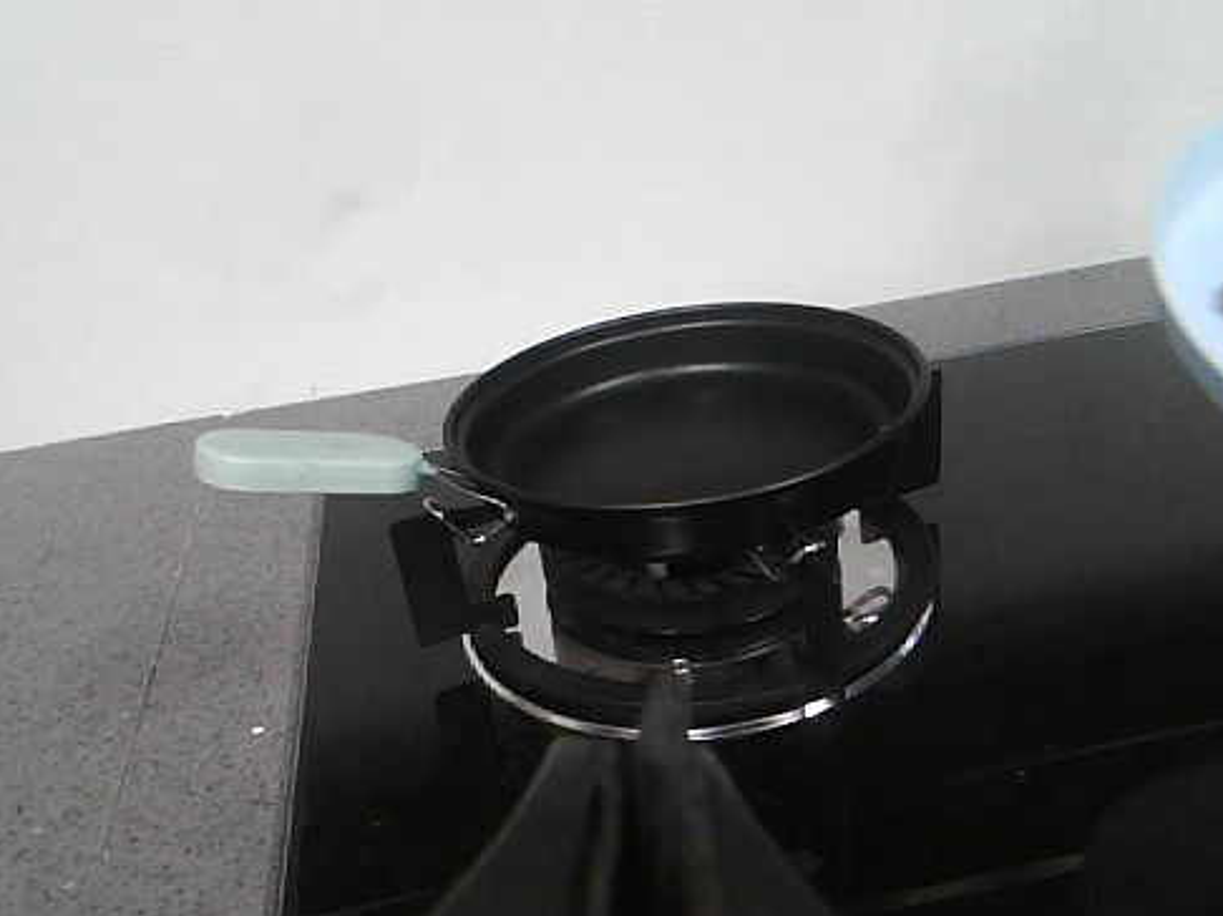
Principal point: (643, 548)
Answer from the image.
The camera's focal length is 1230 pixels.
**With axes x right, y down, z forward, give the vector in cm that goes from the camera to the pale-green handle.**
-11.4, -2.5, 34.4

